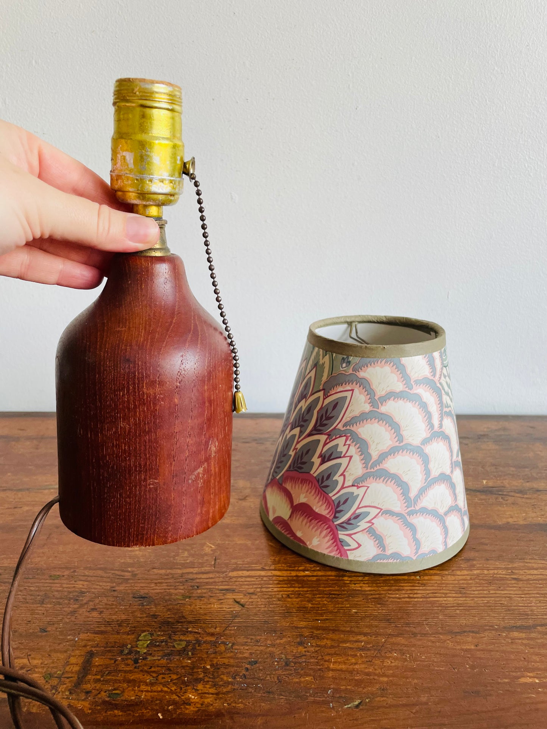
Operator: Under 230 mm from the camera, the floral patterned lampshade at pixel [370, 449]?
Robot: no
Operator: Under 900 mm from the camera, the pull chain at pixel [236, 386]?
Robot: yes
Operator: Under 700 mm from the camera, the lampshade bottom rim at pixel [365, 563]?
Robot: yes
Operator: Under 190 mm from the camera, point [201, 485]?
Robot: no
